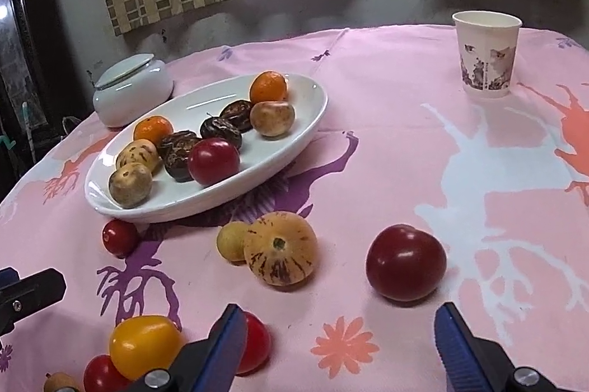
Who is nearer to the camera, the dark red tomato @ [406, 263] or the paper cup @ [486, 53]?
The nearer one is the dark red tomato.
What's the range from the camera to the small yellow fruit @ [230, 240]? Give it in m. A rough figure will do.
About 0.20 m.
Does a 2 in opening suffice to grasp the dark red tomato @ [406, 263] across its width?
yes
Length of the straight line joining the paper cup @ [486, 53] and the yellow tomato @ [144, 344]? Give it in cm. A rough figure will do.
My estimate is 36 cm.
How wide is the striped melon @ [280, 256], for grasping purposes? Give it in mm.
Something like 41 mm.
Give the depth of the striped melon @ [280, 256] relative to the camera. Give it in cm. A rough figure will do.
Depth: 18 cm.
